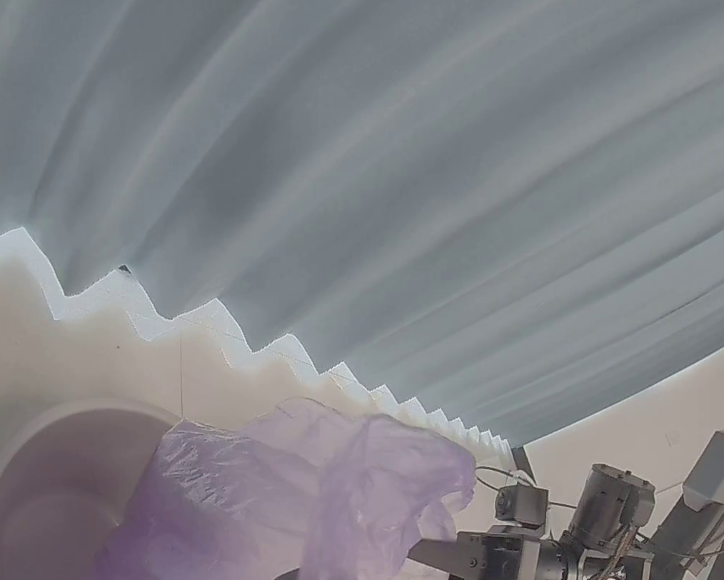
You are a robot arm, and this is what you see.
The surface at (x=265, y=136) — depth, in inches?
18.7
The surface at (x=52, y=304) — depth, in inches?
18.2
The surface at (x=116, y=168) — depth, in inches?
15.0
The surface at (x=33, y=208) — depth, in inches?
17.3
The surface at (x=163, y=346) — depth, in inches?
23.6
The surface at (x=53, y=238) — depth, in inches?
17.5
